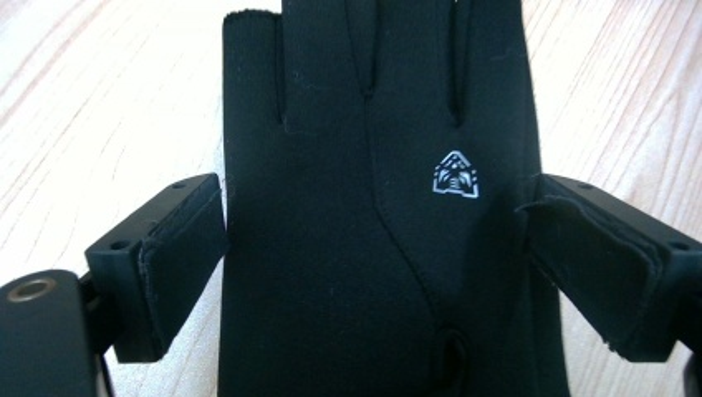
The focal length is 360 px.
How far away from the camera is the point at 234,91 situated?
12.1 cm

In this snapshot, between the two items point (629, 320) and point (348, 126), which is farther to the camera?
point (348, 126)

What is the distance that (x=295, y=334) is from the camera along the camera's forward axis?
0.099m

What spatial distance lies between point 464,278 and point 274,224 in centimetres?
5.8

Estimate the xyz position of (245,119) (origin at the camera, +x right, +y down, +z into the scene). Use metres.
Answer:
(-0.034, -0.026, 0.118)

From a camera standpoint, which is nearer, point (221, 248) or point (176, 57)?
point (221, 248)

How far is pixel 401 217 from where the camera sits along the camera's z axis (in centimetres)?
10.7

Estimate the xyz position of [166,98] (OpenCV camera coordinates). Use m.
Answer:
(-0.068, -0.037, 0.133)

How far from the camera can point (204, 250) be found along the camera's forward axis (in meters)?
0.088

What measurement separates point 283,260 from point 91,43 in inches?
4.62

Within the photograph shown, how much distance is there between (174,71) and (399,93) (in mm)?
86

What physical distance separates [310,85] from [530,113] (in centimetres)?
7.8

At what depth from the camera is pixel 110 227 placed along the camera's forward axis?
0.121 m

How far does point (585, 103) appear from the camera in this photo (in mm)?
142

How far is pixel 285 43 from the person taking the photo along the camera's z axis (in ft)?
0.418

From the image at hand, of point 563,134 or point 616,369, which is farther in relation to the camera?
point 563,134

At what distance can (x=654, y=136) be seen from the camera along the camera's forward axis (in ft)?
0.455

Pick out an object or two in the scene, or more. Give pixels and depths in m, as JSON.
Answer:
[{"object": "small white logo", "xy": [457, 176], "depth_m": 0.112}]
